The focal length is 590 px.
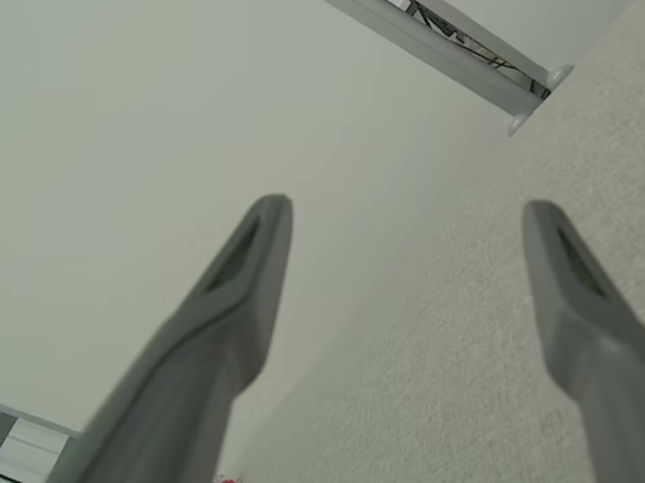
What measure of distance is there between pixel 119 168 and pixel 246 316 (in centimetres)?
80.1

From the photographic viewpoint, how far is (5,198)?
89.4cm

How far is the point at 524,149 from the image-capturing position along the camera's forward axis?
369 mm

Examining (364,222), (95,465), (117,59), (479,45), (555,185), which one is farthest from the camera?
(364,222)

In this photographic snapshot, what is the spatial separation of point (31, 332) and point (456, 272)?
2.963 feet

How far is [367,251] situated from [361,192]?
10.3 cm

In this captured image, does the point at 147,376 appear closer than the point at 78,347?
Yes

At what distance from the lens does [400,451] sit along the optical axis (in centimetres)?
33.5

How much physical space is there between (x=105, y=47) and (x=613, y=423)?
0.761 meters

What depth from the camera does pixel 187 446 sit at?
7.2 cm

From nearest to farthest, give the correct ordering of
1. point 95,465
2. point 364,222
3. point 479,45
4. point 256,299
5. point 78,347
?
point 95,465
point 256,299
point 479,45
point 364,222
point 78,347

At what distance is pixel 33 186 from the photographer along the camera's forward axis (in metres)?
0.874

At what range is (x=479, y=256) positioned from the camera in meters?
0.350

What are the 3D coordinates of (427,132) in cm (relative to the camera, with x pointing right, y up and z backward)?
(13.1, 13.8, -72.4)

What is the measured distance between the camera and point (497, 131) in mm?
706

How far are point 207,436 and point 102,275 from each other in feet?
3.106

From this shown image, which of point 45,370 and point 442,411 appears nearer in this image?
point 442,411

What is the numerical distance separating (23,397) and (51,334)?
0.203 meters

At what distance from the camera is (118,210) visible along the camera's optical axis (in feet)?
2.895

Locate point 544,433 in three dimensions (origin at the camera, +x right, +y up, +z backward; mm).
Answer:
(88, -76, -230)

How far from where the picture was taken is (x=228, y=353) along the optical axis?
8.2 centimetres

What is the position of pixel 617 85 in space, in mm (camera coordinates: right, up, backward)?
(159, 84, -294)

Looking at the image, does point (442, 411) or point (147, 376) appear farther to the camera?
point (442, 411)
